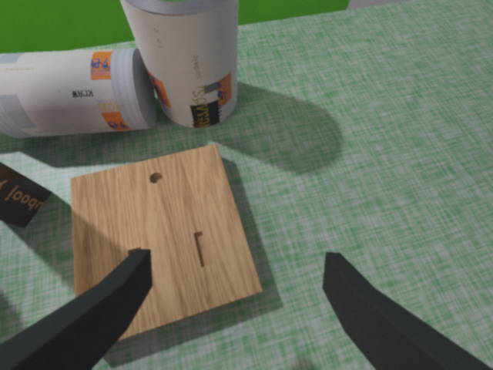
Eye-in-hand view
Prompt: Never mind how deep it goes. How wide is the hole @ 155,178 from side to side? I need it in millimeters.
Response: 9 mm

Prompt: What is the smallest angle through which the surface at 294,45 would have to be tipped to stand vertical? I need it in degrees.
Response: 90°

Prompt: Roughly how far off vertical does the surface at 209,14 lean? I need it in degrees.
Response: 1°

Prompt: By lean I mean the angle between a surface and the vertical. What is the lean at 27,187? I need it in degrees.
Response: 0°

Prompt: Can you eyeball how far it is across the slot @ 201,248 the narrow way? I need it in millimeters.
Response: 6 mm

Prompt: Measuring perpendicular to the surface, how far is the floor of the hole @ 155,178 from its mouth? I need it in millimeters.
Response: 5 mm

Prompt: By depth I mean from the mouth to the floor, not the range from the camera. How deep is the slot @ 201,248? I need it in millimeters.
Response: 3 mm

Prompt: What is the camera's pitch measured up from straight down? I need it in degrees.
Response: 24°

